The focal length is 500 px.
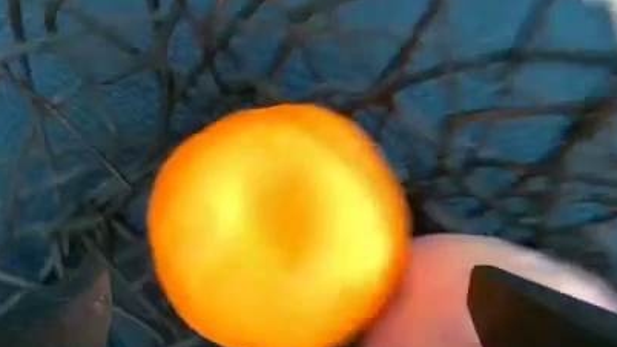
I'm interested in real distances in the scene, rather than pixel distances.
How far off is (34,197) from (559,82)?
0.21 m

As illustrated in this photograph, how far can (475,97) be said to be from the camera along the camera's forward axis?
19.2cm

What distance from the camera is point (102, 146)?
19.9 cm

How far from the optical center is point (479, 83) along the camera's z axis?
0.19m

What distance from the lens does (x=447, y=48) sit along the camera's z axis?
0.634ft

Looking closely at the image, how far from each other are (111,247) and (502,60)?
16.8 centimetres

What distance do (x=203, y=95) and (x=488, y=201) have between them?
11.6cm

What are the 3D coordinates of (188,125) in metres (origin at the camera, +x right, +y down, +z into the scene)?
(-0.049, -0.020, 0.199)

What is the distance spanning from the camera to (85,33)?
202 millimetres

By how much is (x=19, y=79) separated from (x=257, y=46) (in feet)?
0.34

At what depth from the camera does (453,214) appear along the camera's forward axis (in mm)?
190

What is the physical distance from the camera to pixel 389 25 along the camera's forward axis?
0.20 meters

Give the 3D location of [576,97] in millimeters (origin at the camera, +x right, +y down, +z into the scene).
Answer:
(95, -27, 190)

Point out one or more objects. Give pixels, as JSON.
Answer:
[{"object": "peach", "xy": [448, 332]}]

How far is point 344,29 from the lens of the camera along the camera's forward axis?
0.20 m
